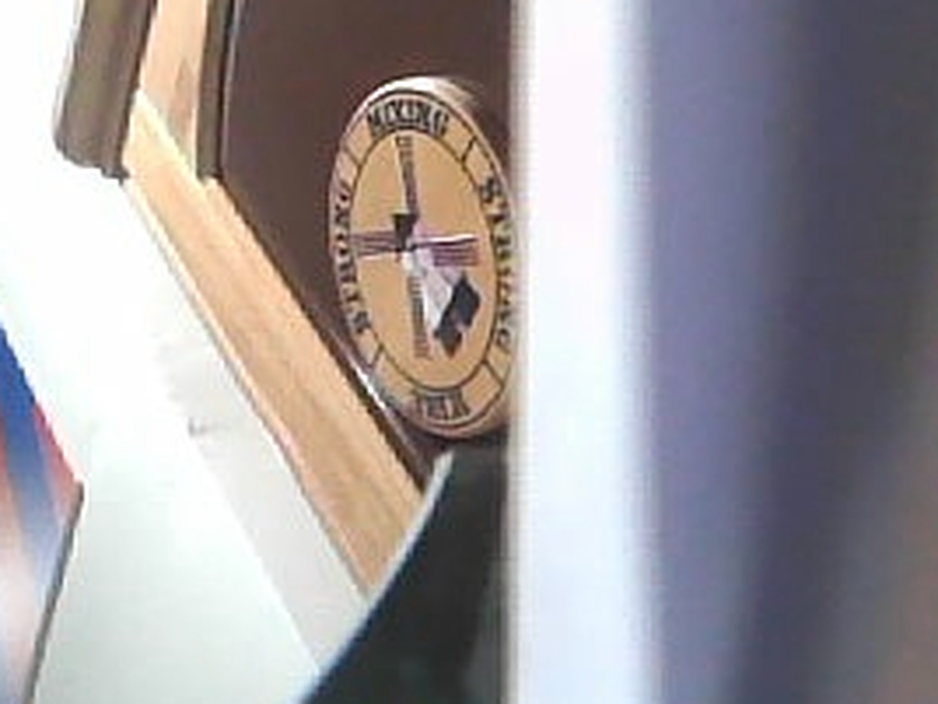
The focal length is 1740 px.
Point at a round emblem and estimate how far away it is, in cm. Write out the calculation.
Pixel: (418, 183)
Edge pixels: (421, 82), (421, 429)
Apparent span = 429 − 82 = 347 px
True span ≈ 16.5 cm
Distance from the camera = focal length × true span / apparent span = 1740 × 16.5 / 347 = 82.7 cm
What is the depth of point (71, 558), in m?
1.431
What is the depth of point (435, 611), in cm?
9.0
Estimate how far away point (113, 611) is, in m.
1.358
